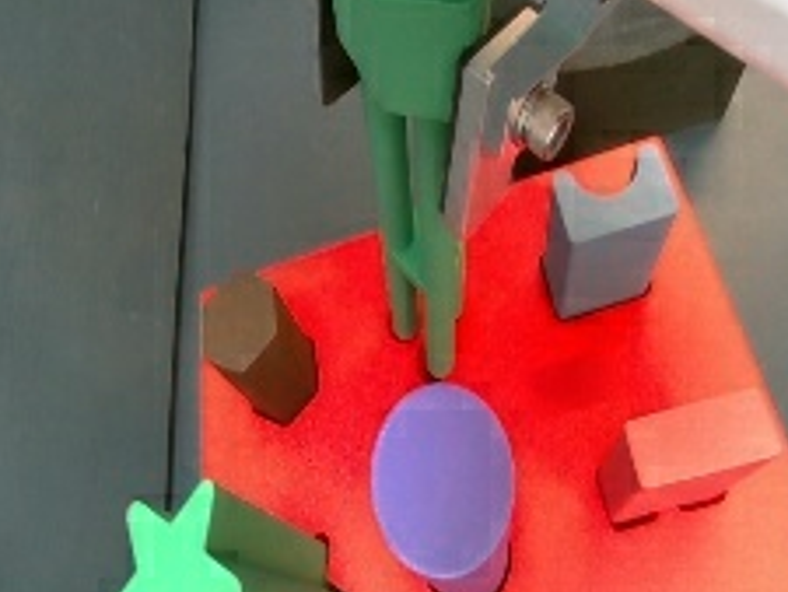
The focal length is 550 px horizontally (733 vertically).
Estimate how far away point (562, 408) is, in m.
0.22
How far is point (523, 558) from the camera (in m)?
0.20
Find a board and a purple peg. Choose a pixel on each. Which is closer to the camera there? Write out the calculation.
Board: pixel (316, 303), depth ≈ 26.0 cm
Purple peg: pixel (446, 471), depth ≈ 12.4 cm
Depths: 12.4 < 26.0
Closer: purple peg
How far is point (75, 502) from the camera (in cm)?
26.0
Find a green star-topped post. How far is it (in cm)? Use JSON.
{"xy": [183, 586], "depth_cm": 12.6}
